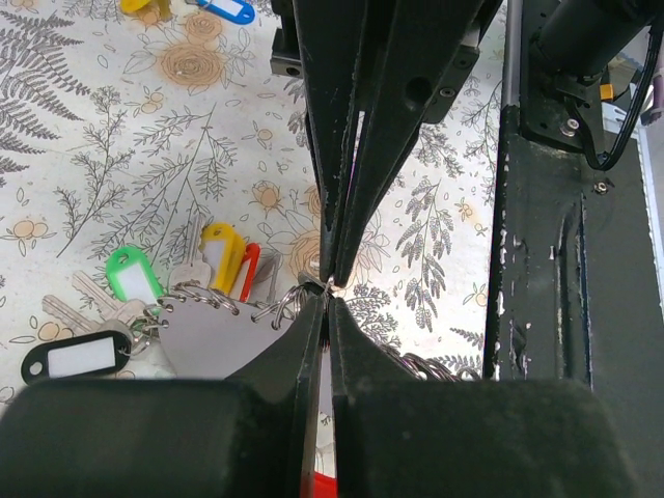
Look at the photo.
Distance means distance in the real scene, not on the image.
Compute the norm of the vector from the spot at pixel <99, 224> to the spot at pixel <217, 216>. -> About 6.4 cm apart.
Compute the norm of the vector from the spot at pixel <249, 86> to the spot at pixel <552, 336>. -> About 26.2 cm apart.
Compute the norm of the vector from the spot at pixel <563, 369> to the spot at pixel <534, 332>. -> About 2.7 cm apart.
Estimate the distance from the camera to the spot at pixel <534, 332>. -> About 25.1 cm.
Let me know the depth of the spot at pixel <552, 336>. -> The depth is 25.2 cm.
From the camera's point of view, is the spot at pixel <249, 86> more than 10 cm away? Answer yes or no. -> yes
For this image, is the spot at pixel <99, 224> less than 10 cm away from the camera? Answer yes or no. -> no
How far away does the spot at pixel <217, 216> sit from the point where this was shot? -> 24.0 cm.
